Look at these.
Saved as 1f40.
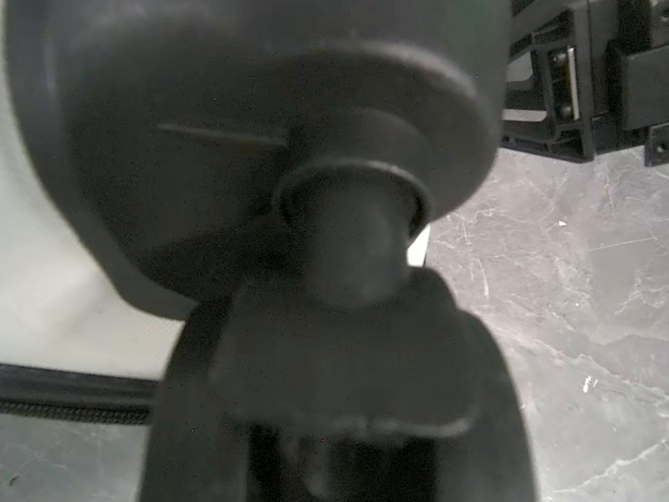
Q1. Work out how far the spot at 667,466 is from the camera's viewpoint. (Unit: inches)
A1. 11.1 inches.

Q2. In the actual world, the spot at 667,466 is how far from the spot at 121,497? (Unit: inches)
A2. 13.5 inches.

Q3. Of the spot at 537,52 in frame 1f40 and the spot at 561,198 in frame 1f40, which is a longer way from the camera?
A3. The spot at 561,198 in frame 1f40.

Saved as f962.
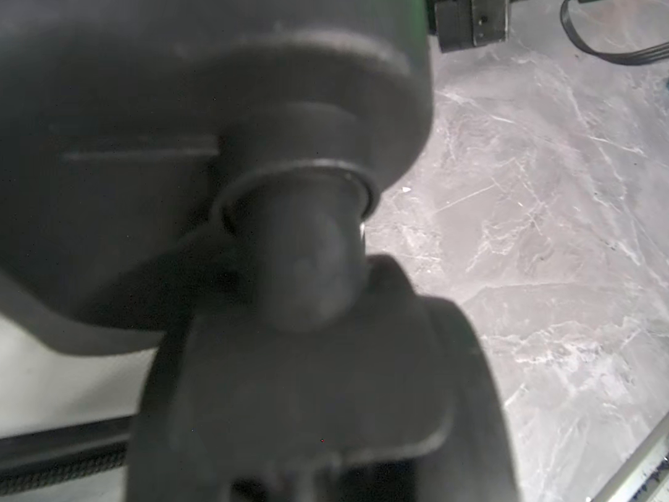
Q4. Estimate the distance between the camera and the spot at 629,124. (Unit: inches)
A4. 15.7 inches.

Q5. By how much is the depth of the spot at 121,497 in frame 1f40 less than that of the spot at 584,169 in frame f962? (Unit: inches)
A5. 5.4 inches.

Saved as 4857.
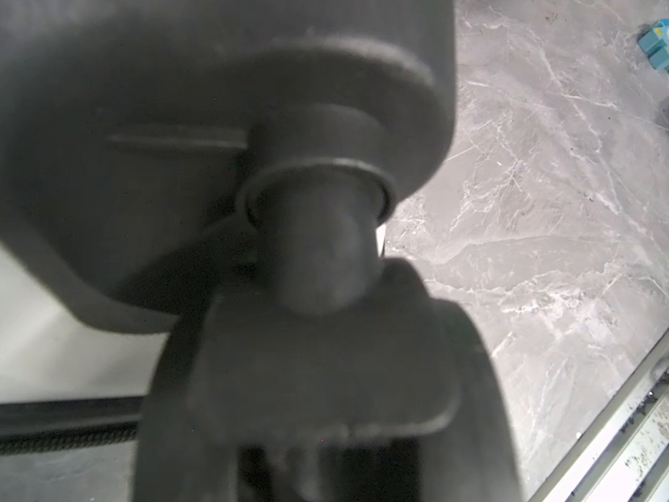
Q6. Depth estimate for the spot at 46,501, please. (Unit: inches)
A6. 8.4 inches.

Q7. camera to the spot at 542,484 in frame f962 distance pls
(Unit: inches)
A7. 10.7 inches.

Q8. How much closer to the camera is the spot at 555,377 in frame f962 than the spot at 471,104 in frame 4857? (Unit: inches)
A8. 2.5 inches.

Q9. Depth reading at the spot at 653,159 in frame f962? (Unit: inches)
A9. 15.4 inches.

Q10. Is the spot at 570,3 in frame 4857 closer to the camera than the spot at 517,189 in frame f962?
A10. Nope.

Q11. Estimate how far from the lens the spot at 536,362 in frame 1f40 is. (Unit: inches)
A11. 11.5 inches.

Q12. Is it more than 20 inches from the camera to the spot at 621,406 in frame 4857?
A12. Nope.

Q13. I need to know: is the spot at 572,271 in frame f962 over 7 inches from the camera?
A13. Yep.

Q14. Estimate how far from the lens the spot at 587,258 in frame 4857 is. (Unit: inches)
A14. 13.3 inches.

